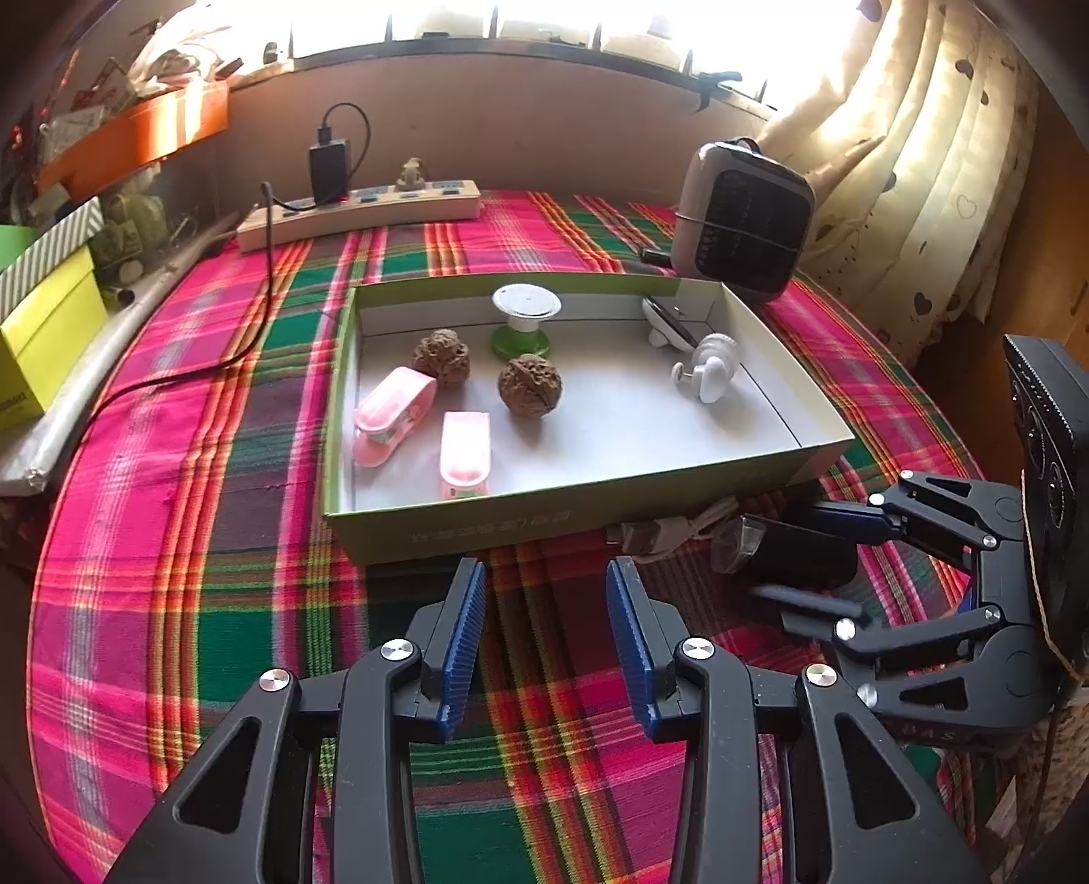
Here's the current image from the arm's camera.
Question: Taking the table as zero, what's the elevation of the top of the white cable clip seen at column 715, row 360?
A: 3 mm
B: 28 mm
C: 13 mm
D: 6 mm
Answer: B

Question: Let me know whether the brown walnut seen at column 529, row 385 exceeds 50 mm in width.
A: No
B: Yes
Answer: A

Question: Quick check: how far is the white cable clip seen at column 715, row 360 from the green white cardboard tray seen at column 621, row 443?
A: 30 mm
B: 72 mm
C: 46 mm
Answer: B

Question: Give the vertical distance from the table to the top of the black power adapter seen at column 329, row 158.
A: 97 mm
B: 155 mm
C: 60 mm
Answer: A

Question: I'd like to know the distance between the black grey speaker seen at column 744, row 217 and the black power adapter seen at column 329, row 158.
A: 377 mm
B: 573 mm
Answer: A

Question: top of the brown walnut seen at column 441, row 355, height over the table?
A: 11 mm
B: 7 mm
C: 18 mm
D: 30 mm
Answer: D

